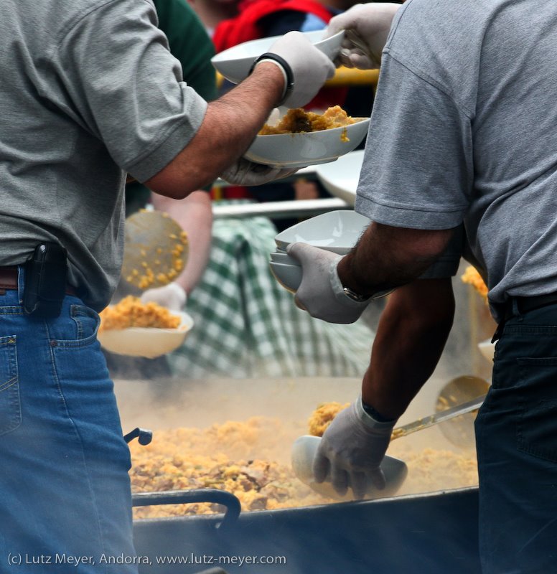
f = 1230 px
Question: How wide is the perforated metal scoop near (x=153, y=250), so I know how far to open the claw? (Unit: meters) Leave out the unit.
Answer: 0.15

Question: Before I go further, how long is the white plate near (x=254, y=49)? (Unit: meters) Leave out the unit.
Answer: 0.22

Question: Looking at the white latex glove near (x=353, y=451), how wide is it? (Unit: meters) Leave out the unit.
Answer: 0.11

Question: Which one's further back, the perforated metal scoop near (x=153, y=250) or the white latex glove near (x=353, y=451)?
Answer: perforated metal scoop

